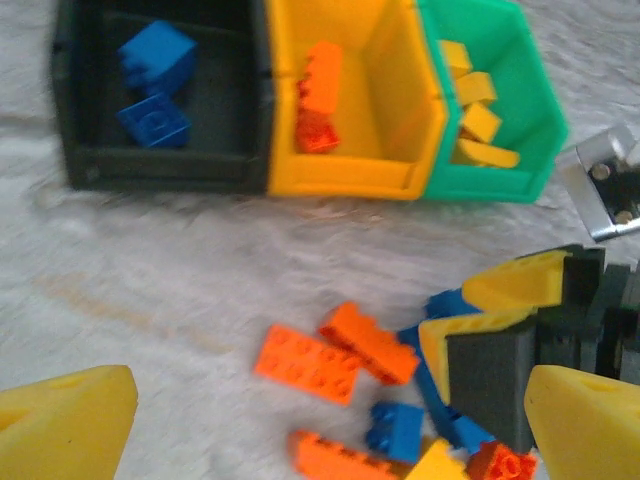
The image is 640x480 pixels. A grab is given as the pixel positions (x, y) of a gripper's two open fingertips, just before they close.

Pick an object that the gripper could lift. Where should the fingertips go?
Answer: [[316, 416], [351, 298]]

